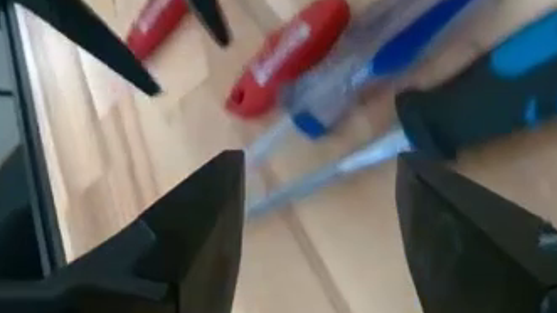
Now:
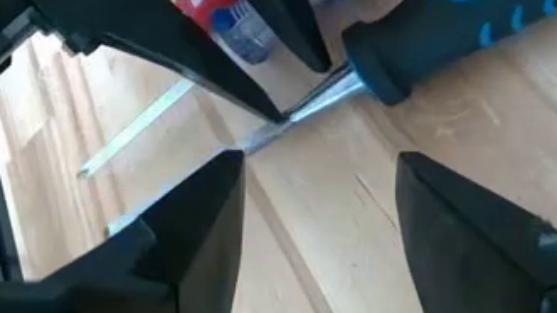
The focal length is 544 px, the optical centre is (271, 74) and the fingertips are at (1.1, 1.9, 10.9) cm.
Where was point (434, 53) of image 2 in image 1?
[481, 120]
